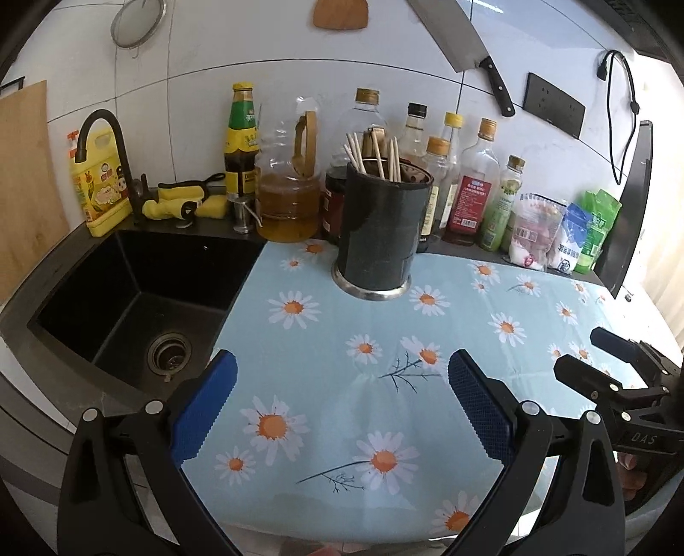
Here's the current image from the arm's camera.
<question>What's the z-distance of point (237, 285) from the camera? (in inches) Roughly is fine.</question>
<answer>19 in from the camera.</answer>
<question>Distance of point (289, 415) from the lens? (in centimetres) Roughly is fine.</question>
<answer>22 cm.</answer>
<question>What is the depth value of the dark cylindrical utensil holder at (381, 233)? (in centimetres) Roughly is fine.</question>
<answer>30 cm or so.</answer>
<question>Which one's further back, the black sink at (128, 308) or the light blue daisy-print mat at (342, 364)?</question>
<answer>Probably the black sink.</answer>
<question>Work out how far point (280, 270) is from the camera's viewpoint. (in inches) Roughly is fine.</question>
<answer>15 in, roughly.</answer>
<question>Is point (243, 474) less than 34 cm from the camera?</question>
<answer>yes</answer>
